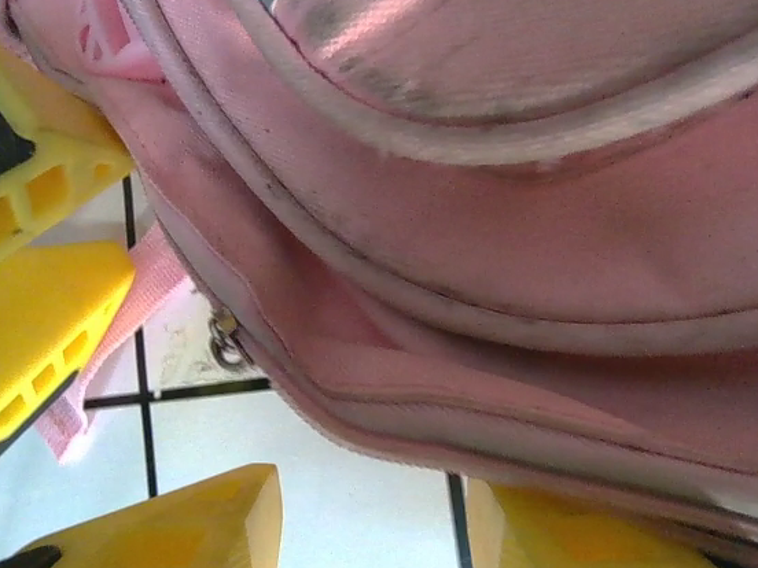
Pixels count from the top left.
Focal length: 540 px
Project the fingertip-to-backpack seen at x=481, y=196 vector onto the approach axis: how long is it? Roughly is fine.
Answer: Approximately 0.02 meters.
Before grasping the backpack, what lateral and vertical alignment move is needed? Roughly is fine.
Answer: Right: 0.02 meters; up: 0.05 meters.
